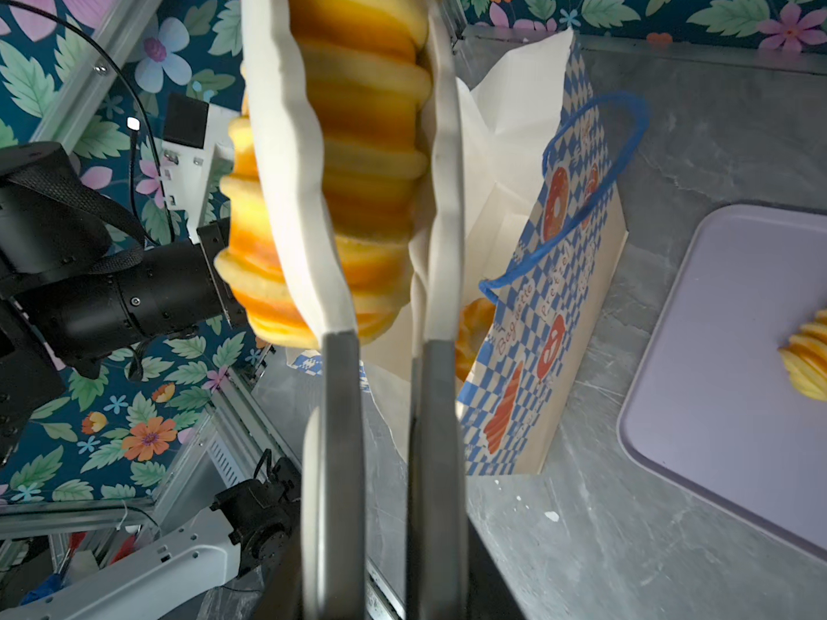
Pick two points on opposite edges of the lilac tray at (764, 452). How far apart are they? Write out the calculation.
Real span ≈ 28.5 cm
Edge pixels: (765, 206), (765, 531)
Span in the image = 531 - 206 = 325 px
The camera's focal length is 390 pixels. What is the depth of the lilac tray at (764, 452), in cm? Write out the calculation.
Distance = focal length * real span / span in the image = 390 * 28.5 / 325 = 34.2 cm
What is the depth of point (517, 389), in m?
0.276
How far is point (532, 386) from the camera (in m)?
0.302
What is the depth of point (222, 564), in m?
0.407
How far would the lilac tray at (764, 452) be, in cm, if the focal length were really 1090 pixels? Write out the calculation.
Distance = focal length * real span / span in the image = 1090 * 28.5 / 325 = 95.6 cm
